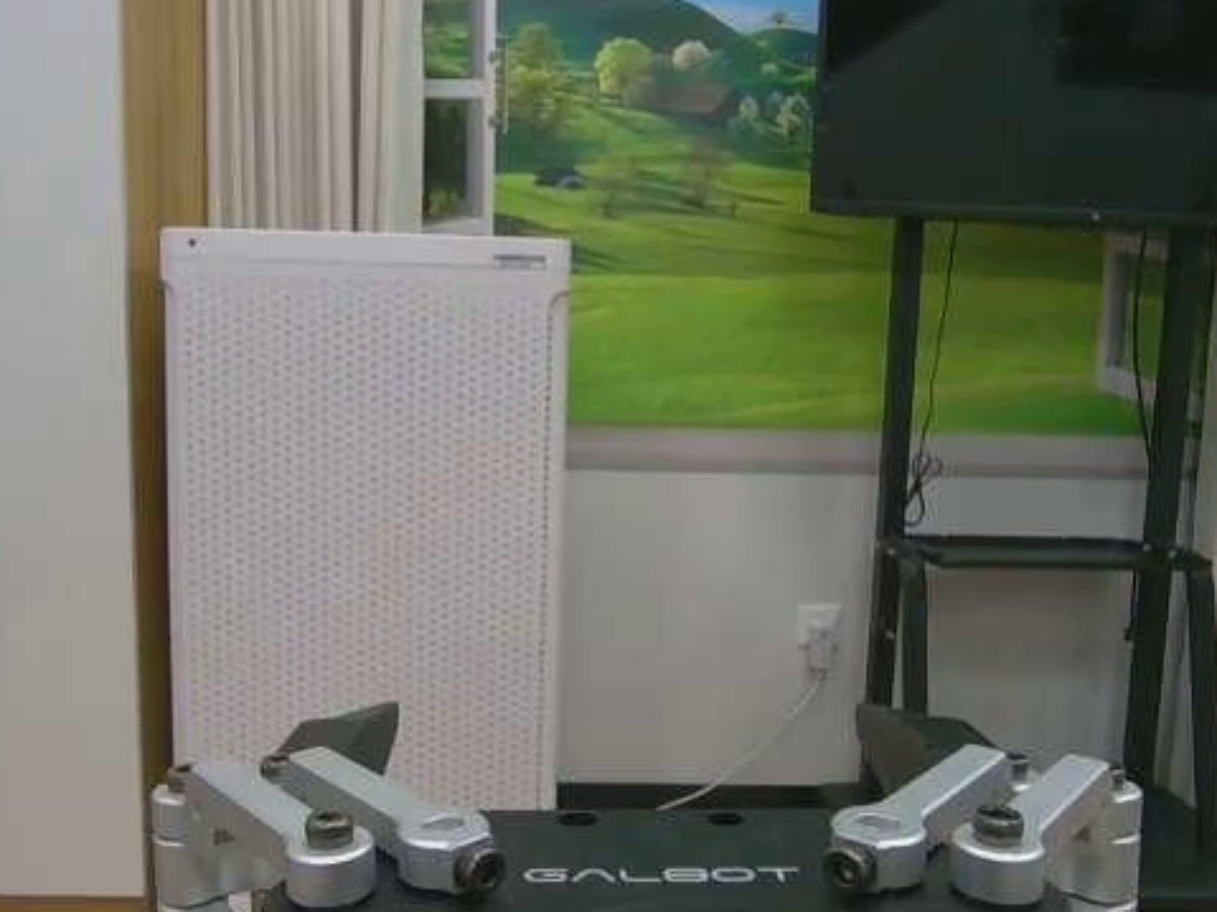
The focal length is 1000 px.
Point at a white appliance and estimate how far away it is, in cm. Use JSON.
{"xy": [367, 506], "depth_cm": 140.6}
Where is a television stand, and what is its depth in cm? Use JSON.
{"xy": [1152, 659], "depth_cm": 187.9}
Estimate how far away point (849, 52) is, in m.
1.578
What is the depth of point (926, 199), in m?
1.622
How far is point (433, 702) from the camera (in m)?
1.448
